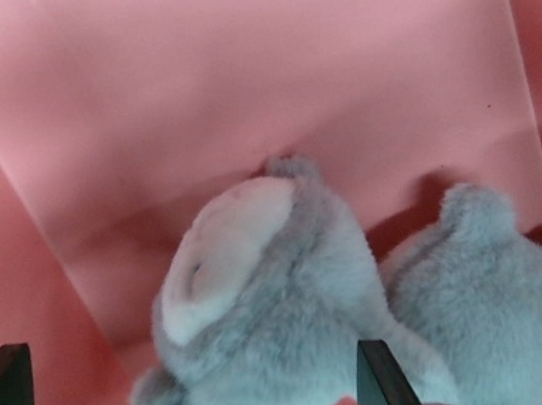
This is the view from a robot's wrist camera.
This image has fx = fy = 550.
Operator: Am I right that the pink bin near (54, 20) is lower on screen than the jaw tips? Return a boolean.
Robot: false
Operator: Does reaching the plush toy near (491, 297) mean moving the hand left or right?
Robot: right
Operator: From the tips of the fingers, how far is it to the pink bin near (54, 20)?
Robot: around 13.7 centimeters
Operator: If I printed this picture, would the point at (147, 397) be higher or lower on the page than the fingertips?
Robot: lower
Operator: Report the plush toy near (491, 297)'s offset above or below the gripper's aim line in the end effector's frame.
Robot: up by 0.5 centimeters
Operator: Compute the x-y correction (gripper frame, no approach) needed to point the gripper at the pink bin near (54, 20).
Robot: left by 5.8 centimeters, then up by 10.5 centimeters
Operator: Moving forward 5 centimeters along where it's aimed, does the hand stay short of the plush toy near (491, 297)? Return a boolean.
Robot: false
